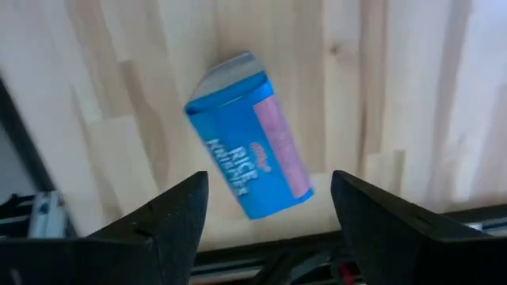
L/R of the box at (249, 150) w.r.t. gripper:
Left.
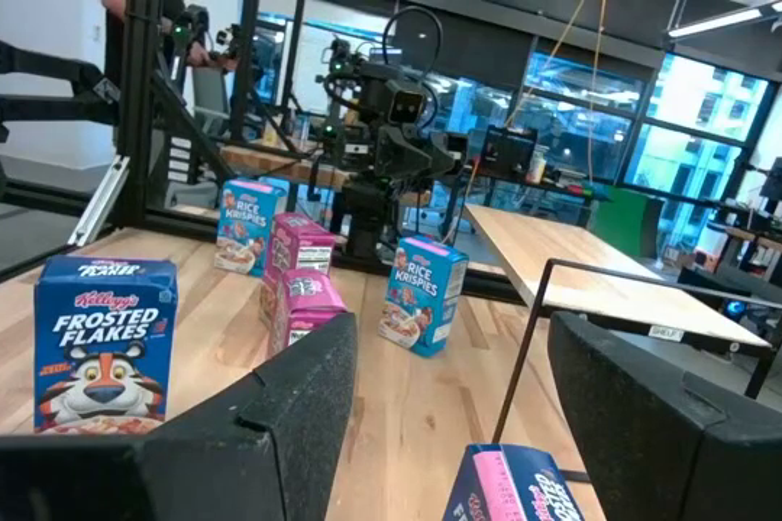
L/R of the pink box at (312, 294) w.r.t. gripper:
Left.
